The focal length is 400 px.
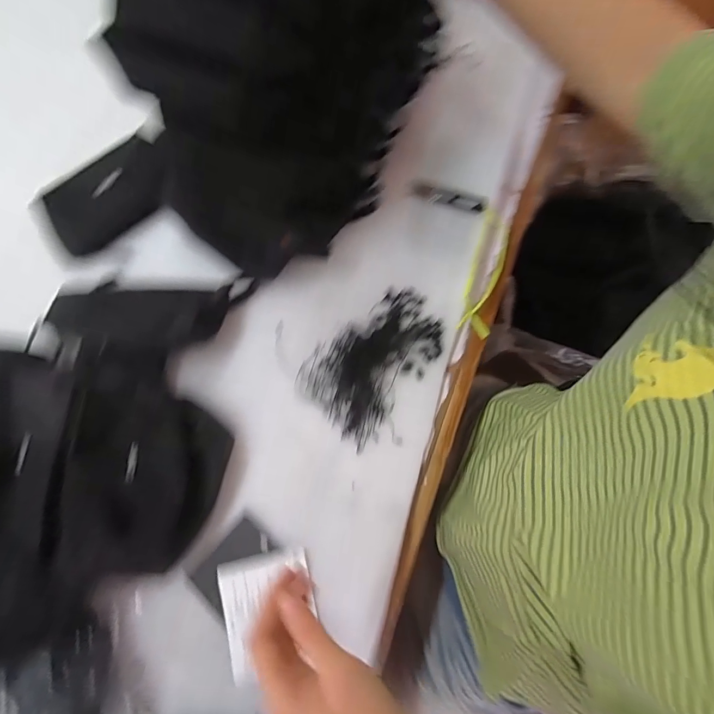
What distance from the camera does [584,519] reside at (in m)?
0.290

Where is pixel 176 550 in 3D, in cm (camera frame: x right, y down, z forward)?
(-17.6, 18.9, 39.0)

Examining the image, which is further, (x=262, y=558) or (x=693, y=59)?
(x=262, y=558)

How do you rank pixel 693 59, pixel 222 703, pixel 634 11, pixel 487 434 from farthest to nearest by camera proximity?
pixel 487 434
pixel 222 703
pixel 634 11
pixel 693 59

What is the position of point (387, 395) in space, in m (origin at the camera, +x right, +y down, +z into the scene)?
(0.036, 0.044, 0.454)

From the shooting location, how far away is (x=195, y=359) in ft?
1.537

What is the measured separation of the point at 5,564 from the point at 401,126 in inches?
25.93

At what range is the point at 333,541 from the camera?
407 millimetres

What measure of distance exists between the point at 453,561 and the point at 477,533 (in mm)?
62

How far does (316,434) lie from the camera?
461 mm

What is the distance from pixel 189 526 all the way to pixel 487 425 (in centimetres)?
35.4

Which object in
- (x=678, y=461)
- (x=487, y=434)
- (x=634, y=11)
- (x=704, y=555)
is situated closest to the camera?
(x=704, y=555)

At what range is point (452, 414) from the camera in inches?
18.27

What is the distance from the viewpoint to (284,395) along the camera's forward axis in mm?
478

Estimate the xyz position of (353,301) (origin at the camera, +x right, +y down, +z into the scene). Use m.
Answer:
(-0.003, -0.068, 0.498)

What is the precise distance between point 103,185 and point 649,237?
989 mm

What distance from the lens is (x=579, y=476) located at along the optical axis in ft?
0.993

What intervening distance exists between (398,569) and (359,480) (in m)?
0.098

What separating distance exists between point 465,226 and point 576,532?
368mm

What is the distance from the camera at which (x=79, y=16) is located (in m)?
0.619

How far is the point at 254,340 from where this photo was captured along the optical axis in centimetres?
48.8

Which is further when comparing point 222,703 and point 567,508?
point 222,703

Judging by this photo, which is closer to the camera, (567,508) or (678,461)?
(678,461)
